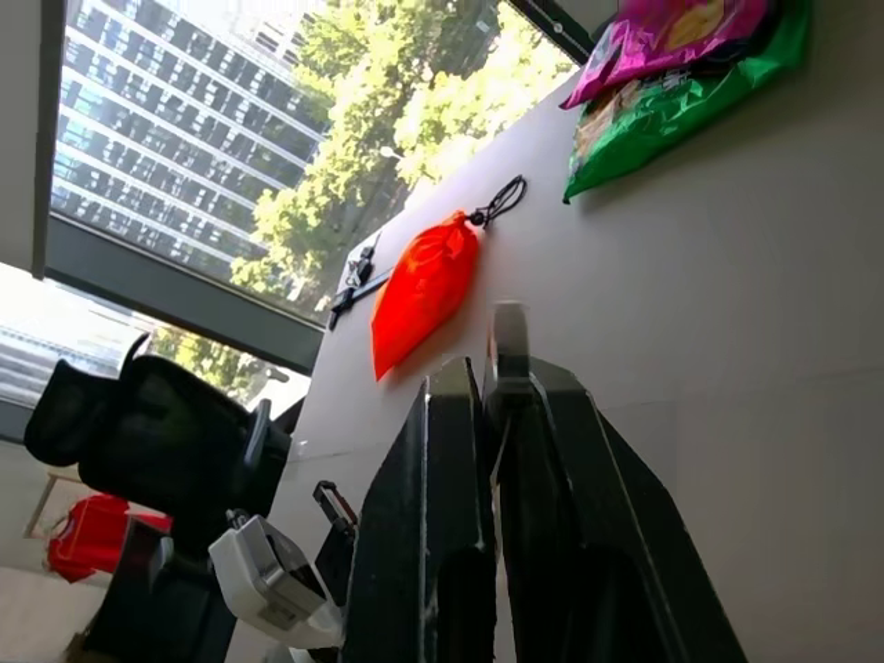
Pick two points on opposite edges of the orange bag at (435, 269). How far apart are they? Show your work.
Physical size ≈ 8.0 cm
Edges: (404, 250), (468, 289)
Apparent size = √((468 - 404)² + (289 - 250)²) = 75 px
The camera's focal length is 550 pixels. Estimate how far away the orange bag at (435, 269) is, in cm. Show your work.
Distance = focal length · physical size / apparent size = 550 · 8.0 / 75 = 58.7 cm
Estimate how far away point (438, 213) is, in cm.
72.7
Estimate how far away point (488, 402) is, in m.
0.08
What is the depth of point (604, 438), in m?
0.07
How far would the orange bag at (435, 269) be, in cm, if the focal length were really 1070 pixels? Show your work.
Distance = focal length · physical size / apparent size = 1070 · 8.0 / 75 = 114.1 cm
